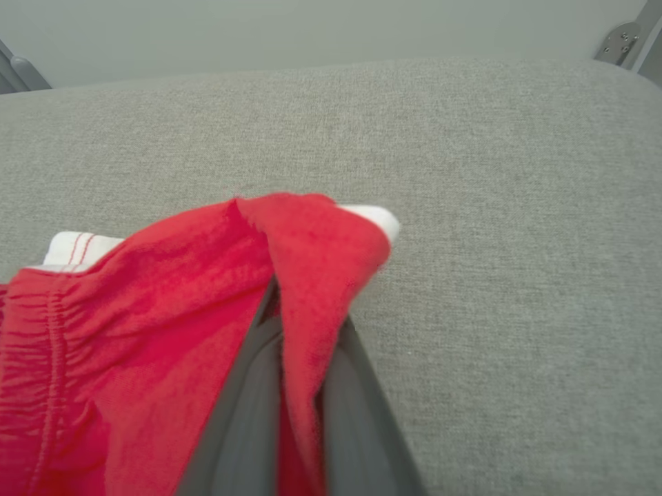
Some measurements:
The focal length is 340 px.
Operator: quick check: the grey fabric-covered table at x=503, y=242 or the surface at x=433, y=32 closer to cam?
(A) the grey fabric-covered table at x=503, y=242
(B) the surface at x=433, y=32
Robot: (A) the grey fabric-covered table at x=503, y=242
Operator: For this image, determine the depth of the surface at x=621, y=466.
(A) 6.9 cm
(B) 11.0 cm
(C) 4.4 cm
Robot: (B) 11.0 cm
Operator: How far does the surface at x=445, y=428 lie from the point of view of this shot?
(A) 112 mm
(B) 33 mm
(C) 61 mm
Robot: (A) 112 mm
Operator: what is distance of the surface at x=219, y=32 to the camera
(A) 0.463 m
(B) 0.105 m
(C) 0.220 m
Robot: (A) 0.463 m
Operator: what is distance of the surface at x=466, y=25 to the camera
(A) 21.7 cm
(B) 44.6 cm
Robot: (B) 44.6 cm
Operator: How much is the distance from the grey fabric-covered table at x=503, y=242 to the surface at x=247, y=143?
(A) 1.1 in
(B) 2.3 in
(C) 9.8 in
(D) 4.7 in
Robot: (D) 4.7 in
